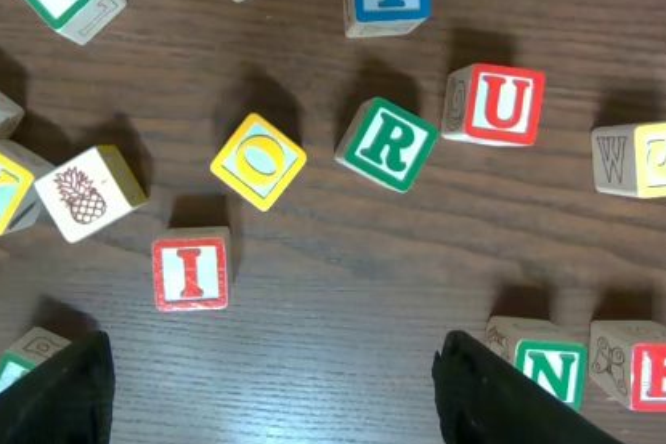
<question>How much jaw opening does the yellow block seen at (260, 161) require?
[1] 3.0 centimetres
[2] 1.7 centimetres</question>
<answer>[1]</answer>
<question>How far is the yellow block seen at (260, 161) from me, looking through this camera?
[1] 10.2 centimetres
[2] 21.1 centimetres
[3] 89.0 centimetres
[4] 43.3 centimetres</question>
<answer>[2]</answer>
